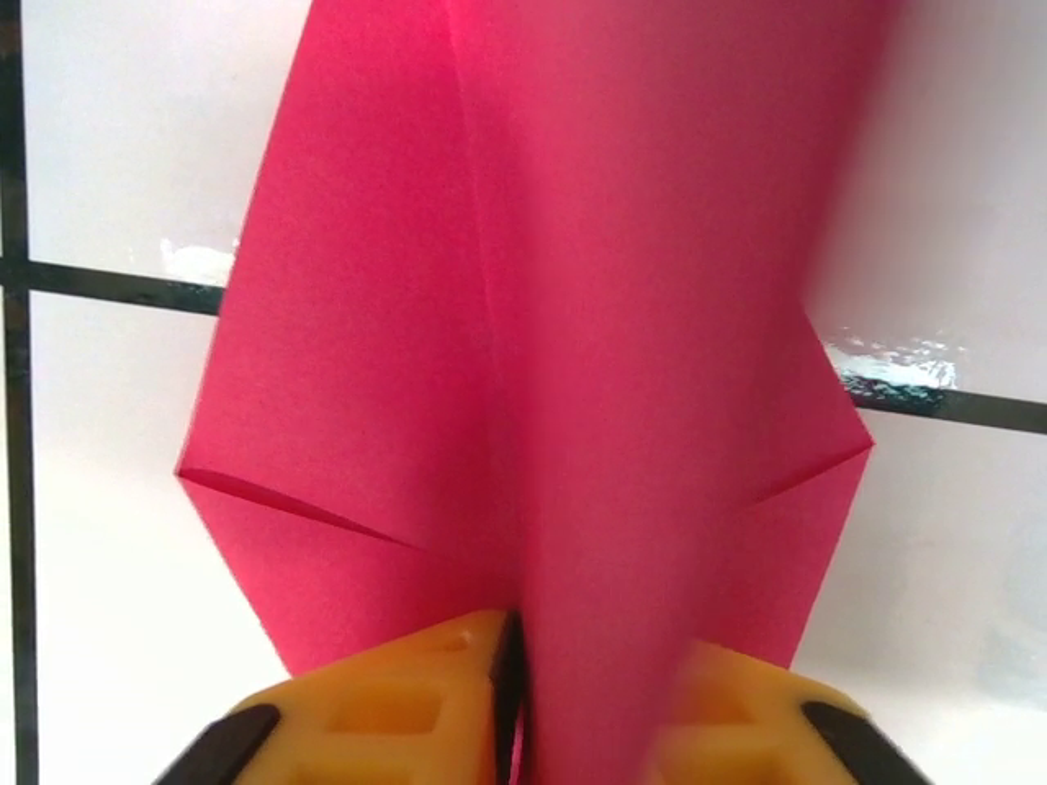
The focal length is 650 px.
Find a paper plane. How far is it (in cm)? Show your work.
Location: (539, 326)
Opposite edges: (208, 361), (848, 400)
Span in the image = √((848 − 208)² + (400 − 361)²) = 641 px
Real span ≈ 8.4 cm
Depth = focal length × real span / span in the image = 650 × 8.4 / 641 = 8.5 cm
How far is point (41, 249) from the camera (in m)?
0.09
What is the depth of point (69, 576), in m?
0.10
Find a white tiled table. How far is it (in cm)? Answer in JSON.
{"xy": [115, 131], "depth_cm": 8.4}
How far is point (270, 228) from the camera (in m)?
0.08
